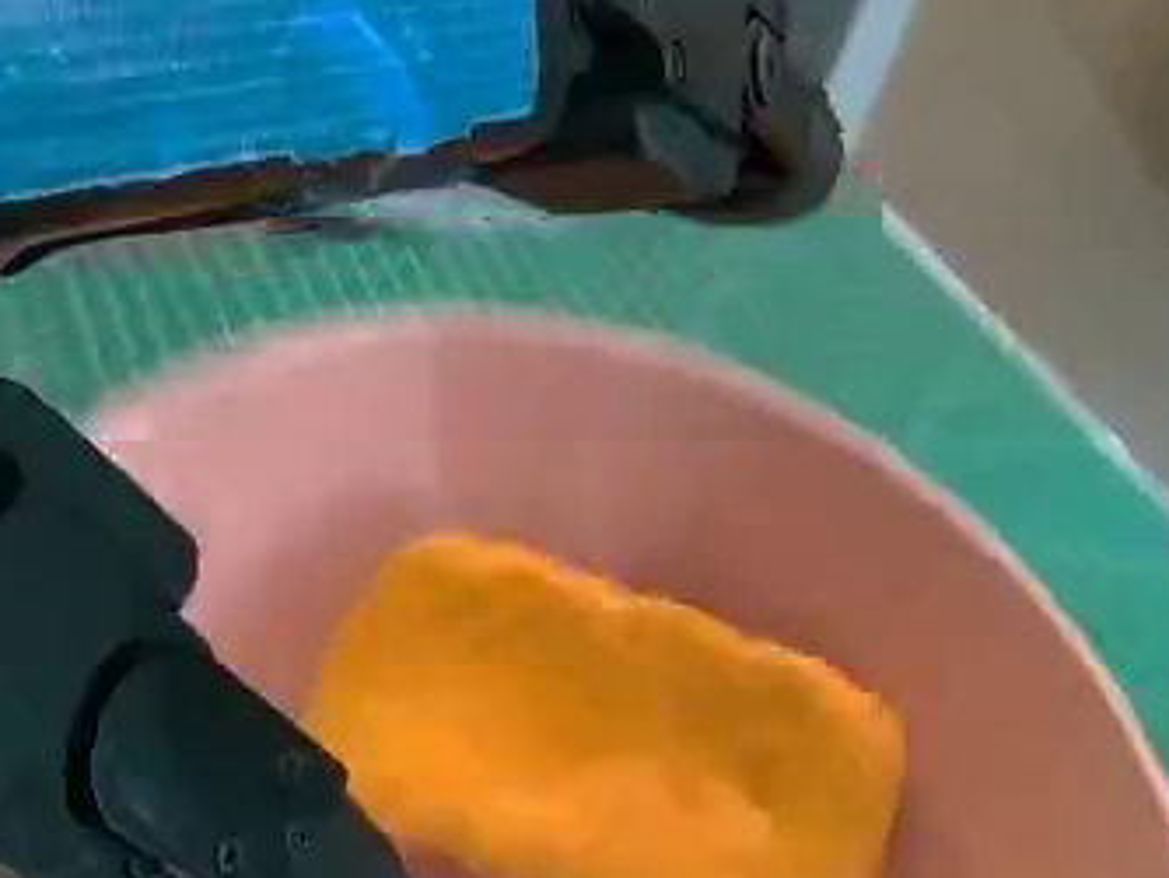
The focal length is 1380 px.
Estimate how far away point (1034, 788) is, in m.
0.248
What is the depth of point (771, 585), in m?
0.295
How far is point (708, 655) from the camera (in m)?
0.268
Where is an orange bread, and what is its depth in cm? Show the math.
Pixel: (621, 757)
Edges: (337, 637), (878, 867)
Size in the image = √((878 − 337)² + (867 − 637)²) = 588 px
Real size ≈ 11.3 cm
Distance = focal length × real size / size in the image = 1380 × 11.3 / 588 = 26.5 cm
